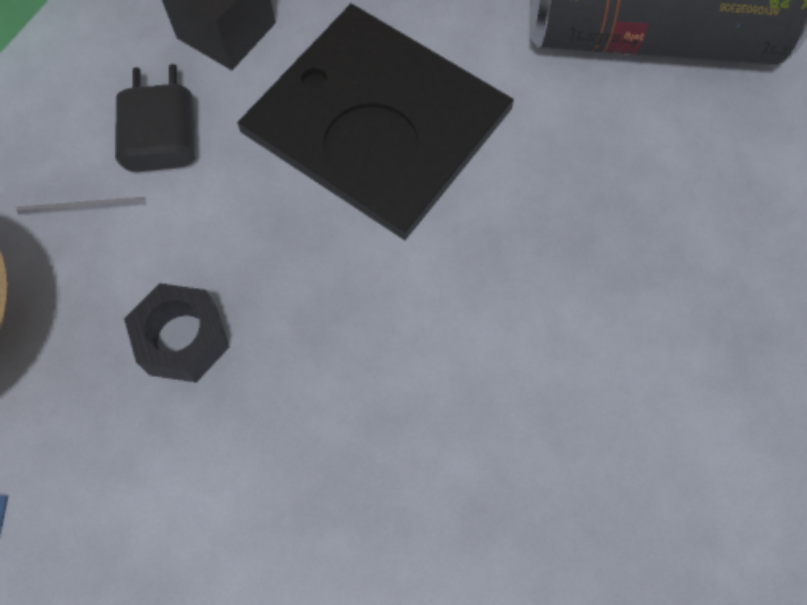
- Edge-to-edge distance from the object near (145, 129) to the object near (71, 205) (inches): 0.6
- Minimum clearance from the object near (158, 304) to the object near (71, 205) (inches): 2.1
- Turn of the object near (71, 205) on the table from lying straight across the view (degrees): 5
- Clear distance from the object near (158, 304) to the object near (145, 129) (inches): 2.8
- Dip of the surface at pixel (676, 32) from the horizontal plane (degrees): 74
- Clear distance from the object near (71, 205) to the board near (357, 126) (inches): 2.3
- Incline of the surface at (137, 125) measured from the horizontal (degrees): 0
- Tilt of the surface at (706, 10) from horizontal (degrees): 48
